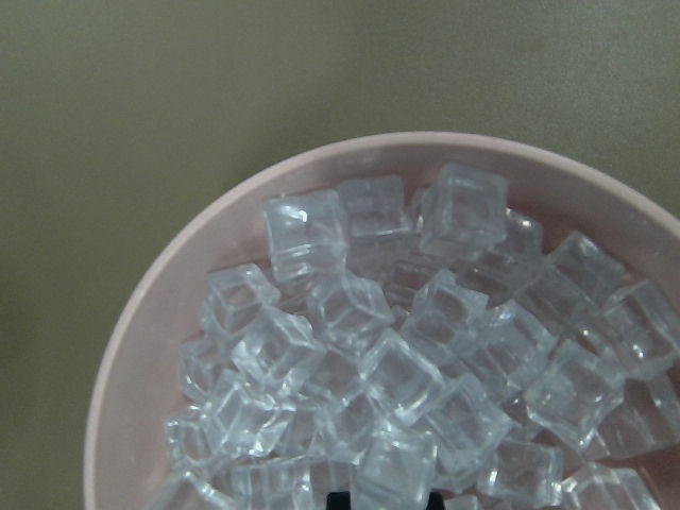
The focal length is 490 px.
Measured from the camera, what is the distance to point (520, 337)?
164mm

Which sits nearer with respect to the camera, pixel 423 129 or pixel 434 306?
pixel 434 306

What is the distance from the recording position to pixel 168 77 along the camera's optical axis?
267mm

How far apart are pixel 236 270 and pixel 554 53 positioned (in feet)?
0.570

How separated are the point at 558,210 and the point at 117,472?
15.9 cm

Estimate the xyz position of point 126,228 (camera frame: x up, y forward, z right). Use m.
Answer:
(0.013, 0.269, -0.117)

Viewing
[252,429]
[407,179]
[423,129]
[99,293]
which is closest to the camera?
[407,179]

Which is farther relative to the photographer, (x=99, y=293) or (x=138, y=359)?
(x=99, y=293)

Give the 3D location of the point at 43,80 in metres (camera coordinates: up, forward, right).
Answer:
(0.101, 0.285, -0.174)

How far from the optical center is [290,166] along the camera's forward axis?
142mm

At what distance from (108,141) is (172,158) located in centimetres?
4.1

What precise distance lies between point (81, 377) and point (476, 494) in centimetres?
21.5

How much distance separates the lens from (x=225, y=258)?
0.164m

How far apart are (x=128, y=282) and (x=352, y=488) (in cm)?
17.3

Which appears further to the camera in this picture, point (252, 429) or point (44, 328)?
point (44, 328)

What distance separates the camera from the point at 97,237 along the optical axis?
0.272 meters

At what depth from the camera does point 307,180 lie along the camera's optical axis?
0.486 ft

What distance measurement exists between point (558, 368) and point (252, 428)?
0.344 feet

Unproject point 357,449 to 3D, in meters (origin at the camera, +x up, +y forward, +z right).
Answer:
(-0.067, 0.167, 0.006)

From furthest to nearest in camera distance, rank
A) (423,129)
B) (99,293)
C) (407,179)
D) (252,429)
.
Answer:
1. (99,293)
2. (423,129)
3. (252,429)
4. (407,179)

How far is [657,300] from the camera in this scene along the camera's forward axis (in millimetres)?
144

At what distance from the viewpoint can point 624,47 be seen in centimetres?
21.8

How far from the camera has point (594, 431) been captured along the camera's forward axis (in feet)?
0.509
